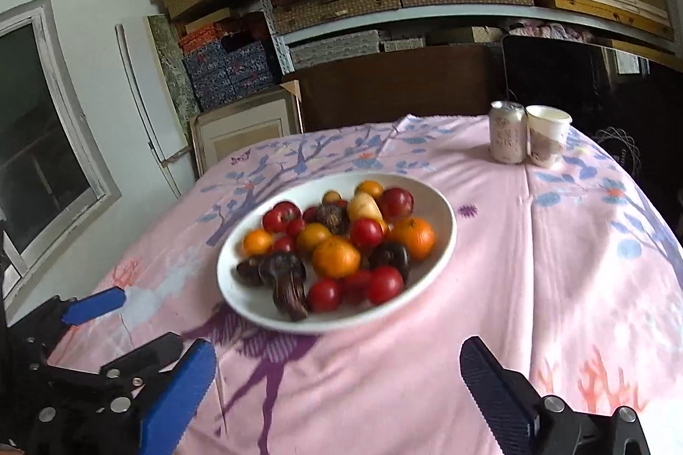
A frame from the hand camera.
If a waterline drawn on the image rose steadily from its bottom edge, which of the paper cup or the tomato @ 384,285 would it reach last?
Answer: The paper cup
If the robot exchanged the positions of the tomato @ 384,285 and the paper cup, would the tomato @ 384,285 appear on the right or left of the paper cup?
Answer: Right
With x counting up from the image's left edge, would assigning the tomato @ 384,285's x to the paper cup by mistake give an x that is too large or too small?
Answer: Too small
If the true camera distance of the tomato @ 384,285 were mistakenly recorded as the distance of the paper cup, would the recorded value for the paper cup be too low or too high?
Answer: Too low
If the photo is cropped starting at the lower edge, would the paper cup be removed before the tomato @ 384,285?
Answer: No
